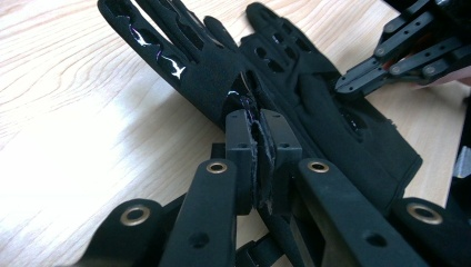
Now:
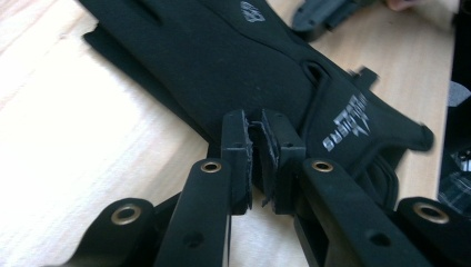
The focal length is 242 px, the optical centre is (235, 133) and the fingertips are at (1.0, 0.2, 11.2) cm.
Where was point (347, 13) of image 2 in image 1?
[377, 87]
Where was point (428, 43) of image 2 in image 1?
[442, 114]
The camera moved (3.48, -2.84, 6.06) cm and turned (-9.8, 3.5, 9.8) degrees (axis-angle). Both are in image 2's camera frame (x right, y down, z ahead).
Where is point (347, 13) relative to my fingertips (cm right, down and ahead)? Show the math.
Match in image 1: (377, 87)
Lens distortion: small
Corrected for the turn = (377, 87) rotated by (9.8, -3.5, -9.8) degrees = (352, 21)
Shift in y = 21 - 13 = 8 px, too small to triangulate
Depth by eye ≈ 14.8 cm
Right of the camera = (x - centre x) × depth / focal length = (347 - 235) × 14.8 / 242 = 6.8 cm
Down from the camera = (y - centre y) × depth / focal length = (13 - 133) × 14.8 / 242 = -7.3 cm
Offset = (right, down, depth) - fingertips = (6.8, -7.3, 14.8) - (1.0, 0.2, 11.2) = (5.8, -7.5, 3.6) cm
Between the fingers? no
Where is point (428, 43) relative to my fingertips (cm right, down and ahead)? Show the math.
Match in image 1: (442, 114)
Lens distortion: small
Corrected for the turn = (442, 114) rotated by (9.8, -3.5, -9.8) degrees = (416, 40)
Shift in x = 416 - 428 = -12 px
Pixels from centre = 416 - 235 = 181 px
Depth = (focal length × move right - pixels from centre × move ahead) / shift = (242 × 3.48 - 181 × 6.06) / (-12) = (842.16 - 1096.86) / (-12) = -254.7 / (-12) = 21.2 cm
Right of the camera ≈ 17.1 cm
Down from the camera ≈ -8.0 cm
Offset = (right, down, depth) - fingertips = (17.1, -8.0, 21.2) - (1.0, 0.2, 11.2) = (16.1, -8.2, 10.0) cm
Between the fingers? no
